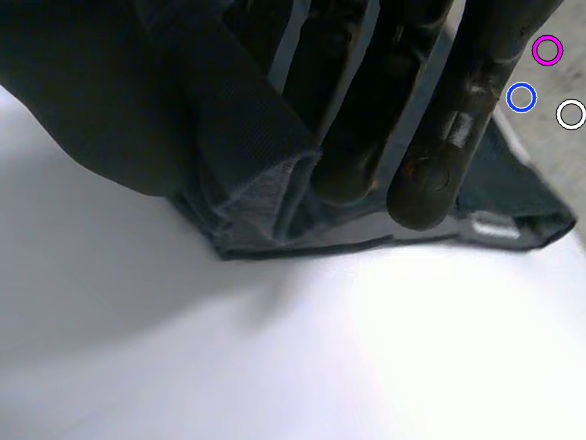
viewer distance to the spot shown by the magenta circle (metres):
0.503
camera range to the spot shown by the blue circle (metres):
0.526
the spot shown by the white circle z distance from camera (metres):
0.503
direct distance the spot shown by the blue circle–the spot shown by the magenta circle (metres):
0.052
